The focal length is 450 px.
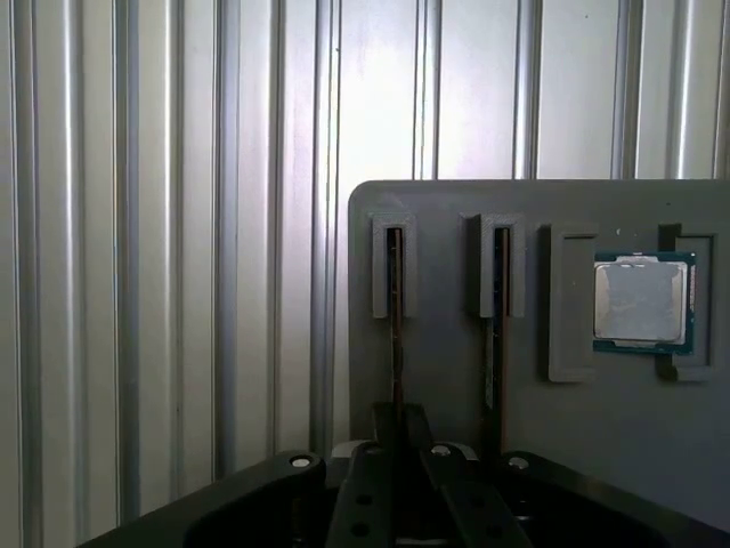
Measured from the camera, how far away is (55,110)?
17.7 cm

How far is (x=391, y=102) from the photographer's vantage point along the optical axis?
175 millimetres

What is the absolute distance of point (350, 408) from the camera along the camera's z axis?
0.566 ft

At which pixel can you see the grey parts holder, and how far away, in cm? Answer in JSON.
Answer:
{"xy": [446, 367], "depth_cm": 17.0}

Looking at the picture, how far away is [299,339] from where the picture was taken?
18.0 centimetres

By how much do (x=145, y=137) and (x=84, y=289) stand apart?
2.57 inches

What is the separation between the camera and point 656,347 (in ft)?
0.535

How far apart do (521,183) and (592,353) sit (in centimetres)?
6.8

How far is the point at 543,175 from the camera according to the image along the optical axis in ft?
0.571

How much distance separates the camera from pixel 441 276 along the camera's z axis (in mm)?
168

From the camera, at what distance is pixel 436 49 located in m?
0.174

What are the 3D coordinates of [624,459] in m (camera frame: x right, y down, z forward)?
(0.100, 0.070, 0.173)

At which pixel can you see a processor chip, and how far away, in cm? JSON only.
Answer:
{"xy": [643, 301], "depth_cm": 16.1}

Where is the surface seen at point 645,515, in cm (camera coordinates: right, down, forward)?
(5.2, 4.4, 8.3)

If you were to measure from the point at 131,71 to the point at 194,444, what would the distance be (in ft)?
0.495

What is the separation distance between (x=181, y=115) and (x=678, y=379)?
0.211 metres

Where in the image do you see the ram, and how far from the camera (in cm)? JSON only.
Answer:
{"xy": [394, 299], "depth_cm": 16.7}
